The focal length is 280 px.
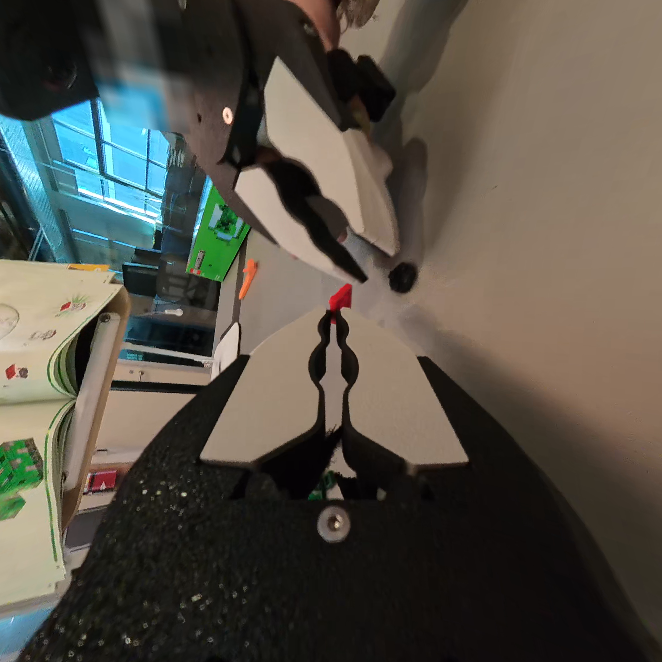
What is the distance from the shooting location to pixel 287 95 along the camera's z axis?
0.385 feet

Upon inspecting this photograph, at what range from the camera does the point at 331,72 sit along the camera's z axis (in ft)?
0.419

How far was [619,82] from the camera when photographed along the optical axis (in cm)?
8.7

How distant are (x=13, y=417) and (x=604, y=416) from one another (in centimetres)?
48.5

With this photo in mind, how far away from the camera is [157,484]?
5.9 cm

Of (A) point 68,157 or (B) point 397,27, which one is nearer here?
(B) point 397,27

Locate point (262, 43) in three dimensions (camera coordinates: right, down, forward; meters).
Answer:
(-0.028, -0.117, 0.113)

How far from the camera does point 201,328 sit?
387.1 cm

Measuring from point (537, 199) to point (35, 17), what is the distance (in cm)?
17.5

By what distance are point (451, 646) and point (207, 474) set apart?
1.99 inches

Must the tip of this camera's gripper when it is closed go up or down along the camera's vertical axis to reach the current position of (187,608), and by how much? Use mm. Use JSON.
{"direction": "down", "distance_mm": 49}

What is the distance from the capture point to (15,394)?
11.91 inches

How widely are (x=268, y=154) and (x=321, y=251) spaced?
0.068m

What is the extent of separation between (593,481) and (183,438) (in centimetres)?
10.9

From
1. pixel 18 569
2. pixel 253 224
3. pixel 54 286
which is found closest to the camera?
pixel 253 224

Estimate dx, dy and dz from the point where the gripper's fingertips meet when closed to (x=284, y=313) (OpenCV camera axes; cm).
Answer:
(-4.8, -0.8, 14.1)

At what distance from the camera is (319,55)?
0.352ft

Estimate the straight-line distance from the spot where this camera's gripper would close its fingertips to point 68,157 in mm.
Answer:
6012

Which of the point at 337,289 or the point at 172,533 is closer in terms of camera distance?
the point at 172,533

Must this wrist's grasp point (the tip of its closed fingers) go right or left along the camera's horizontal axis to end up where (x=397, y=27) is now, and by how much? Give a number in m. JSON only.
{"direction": "right", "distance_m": 0.048}

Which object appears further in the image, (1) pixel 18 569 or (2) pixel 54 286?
(2) pixel 54 286

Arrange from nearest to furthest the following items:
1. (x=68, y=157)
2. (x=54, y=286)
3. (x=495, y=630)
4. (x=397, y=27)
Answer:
1. (x=495, y=630)
2. (x=397, y=27)
3. (x=54, y=286)
4. (x=68, y=157)

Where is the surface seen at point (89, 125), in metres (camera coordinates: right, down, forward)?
(-3.422, -2.909, 3.935)

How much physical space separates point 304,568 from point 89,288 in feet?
1.533

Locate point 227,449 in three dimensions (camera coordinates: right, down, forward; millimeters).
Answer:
(-25, 28, 66)

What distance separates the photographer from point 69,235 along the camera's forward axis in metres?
4.566

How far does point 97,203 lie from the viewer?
14.868 ft
